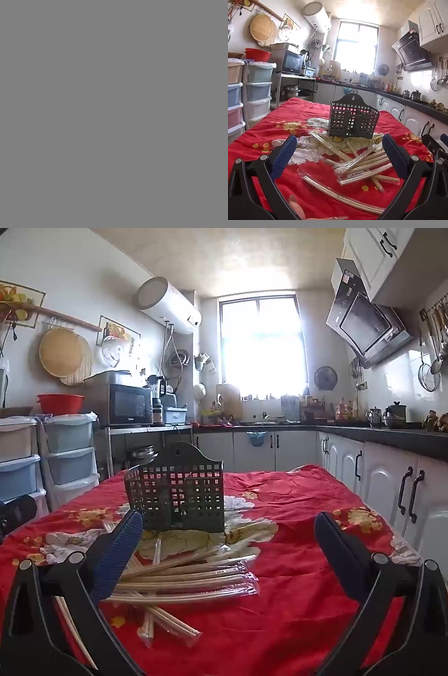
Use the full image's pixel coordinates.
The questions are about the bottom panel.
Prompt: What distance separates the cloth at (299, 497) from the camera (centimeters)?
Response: Looks like 47.9 cm.

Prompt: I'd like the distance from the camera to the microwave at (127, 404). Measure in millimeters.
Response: 1242 mm or so.

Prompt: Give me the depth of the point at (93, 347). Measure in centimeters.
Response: Maybe 126.7 cm.

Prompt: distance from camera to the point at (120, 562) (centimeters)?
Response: Its depth is about 7.7 cm.

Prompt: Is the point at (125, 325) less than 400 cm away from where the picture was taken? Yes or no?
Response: Yes

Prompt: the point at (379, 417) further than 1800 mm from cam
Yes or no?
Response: No

